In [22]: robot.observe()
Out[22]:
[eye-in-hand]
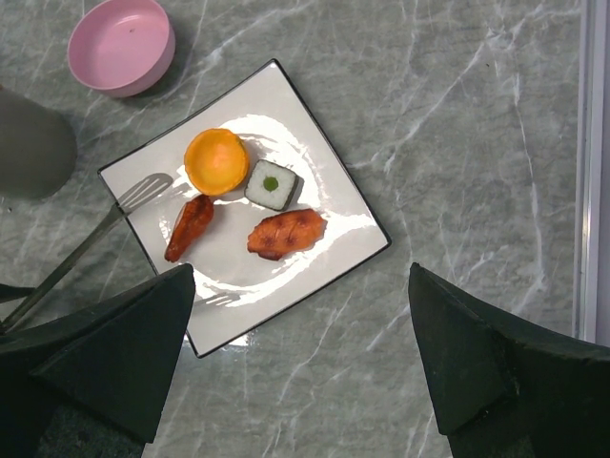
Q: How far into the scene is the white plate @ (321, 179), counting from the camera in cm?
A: 36.5 centimetres.
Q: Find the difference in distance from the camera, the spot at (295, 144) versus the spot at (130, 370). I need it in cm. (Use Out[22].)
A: 27.0 centimetres.
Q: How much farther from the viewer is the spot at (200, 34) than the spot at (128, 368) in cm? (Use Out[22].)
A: 30.3 centimetres.
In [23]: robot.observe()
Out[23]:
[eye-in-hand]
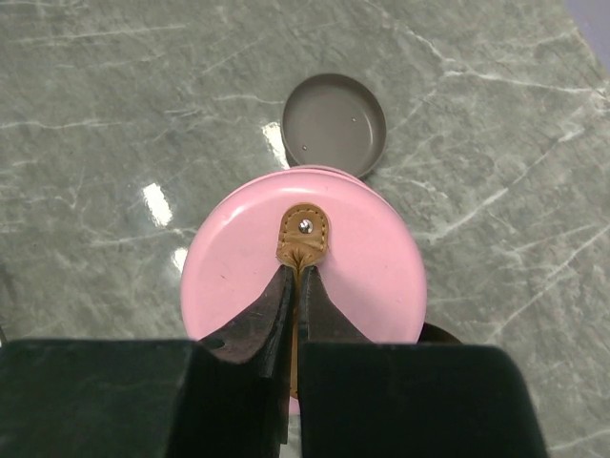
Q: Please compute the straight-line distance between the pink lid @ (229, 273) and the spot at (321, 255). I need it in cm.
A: 4.0 centimetres.
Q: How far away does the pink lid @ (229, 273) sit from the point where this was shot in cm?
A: 15.5 centimetres.
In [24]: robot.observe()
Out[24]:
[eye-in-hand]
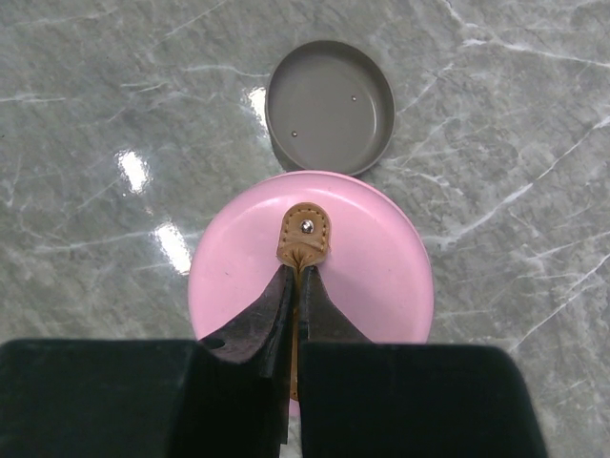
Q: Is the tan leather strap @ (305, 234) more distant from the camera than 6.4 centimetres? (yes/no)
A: Yes.
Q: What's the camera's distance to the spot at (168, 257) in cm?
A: 32.6 centimetres.
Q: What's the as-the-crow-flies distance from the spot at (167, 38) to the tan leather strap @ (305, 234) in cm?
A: 27.8 centimetres.
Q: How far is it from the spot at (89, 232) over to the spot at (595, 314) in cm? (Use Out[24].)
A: 46.0 centimetres.
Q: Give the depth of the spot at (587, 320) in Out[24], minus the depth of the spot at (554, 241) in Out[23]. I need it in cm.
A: -5.2 centimetres.
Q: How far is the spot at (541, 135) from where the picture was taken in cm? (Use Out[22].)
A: 36.3 centimetres.
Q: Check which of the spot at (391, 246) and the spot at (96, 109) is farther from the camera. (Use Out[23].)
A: The spot at (96, 109).
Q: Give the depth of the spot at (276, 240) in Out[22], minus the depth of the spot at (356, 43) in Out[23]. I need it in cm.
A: -6.3 centimetres.
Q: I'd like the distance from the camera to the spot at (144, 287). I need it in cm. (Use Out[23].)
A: 38.7 centimetres.
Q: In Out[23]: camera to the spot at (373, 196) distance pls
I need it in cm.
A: 15.6 centimetres.
